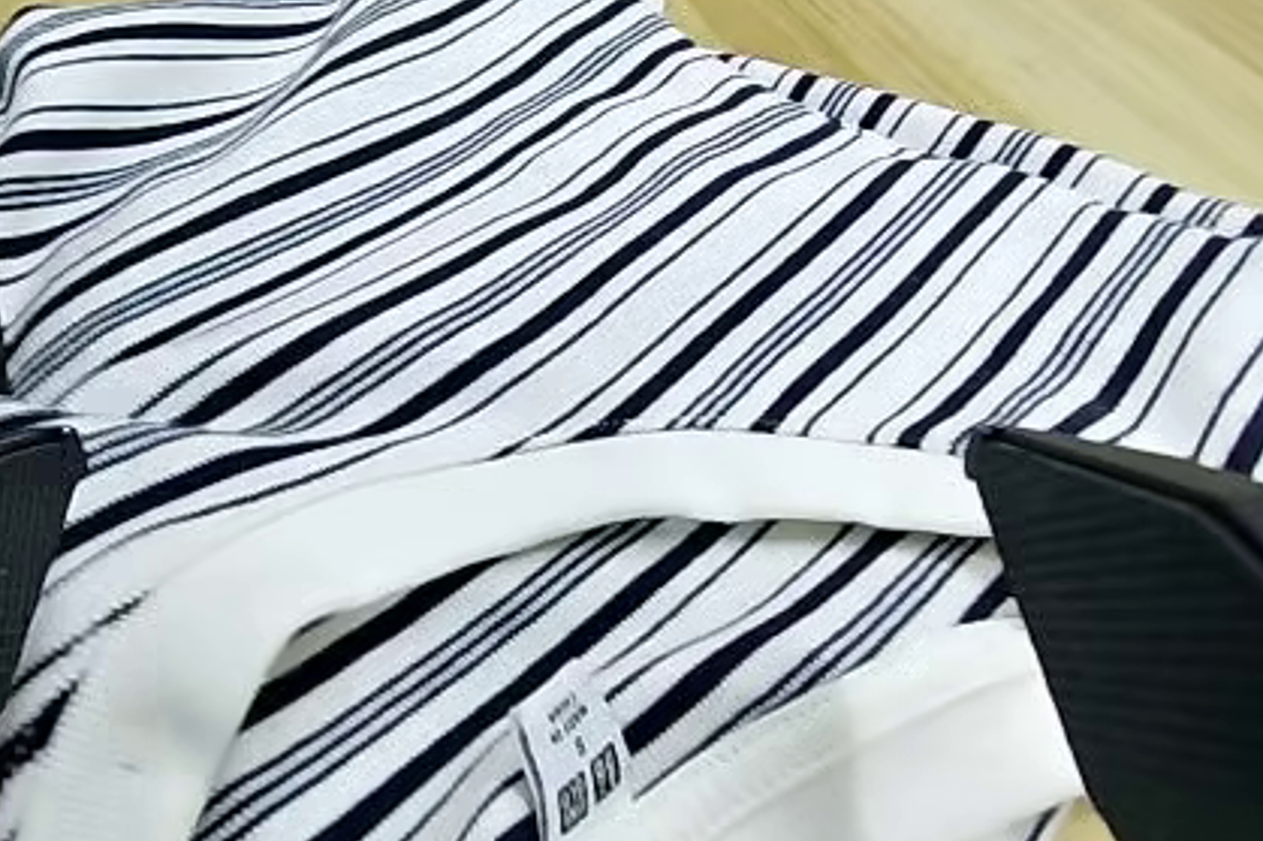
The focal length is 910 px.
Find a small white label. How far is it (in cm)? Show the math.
Pixel: (580, 779)
Edges: (554, 678), (595, 829)
Span in pixels = sqrt((595 - 554)^2 + (829 - 678)^2) = 156 px
Real span ≈ 1.8 cm
Distance = focal length * real span / span in pixels = 910 * 1.8 / 156 = 10.5 cm
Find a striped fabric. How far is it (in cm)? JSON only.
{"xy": [417, 206], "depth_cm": 17.8}
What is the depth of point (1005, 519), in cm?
8.9
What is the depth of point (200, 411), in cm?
14.2
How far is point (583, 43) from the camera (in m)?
0.22
